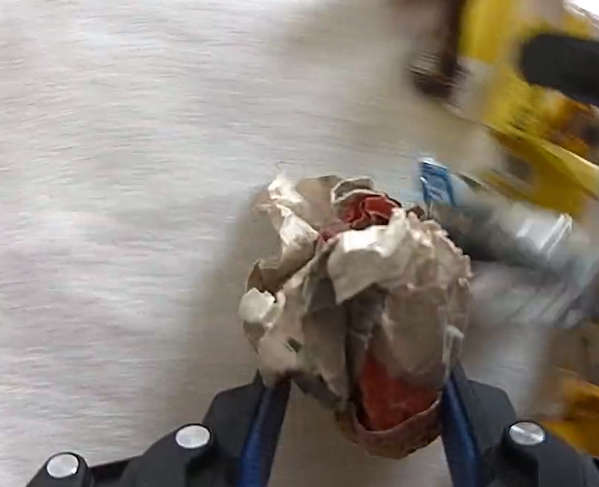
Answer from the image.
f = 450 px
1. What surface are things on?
A plain whitish cloth-like surface
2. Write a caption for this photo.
A gripper's two dark fingers close around a crumpled piece of packaging, with blurry items nearby.
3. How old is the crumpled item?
Can't tell from a photo
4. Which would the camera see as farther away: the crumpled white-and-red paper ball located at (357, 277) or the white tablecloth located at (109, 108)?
The white tablecloth is the farther one.
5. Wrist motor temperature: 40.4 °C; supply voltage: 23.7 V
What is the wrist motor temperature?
The wrist motor temperature is 40.4 °C.
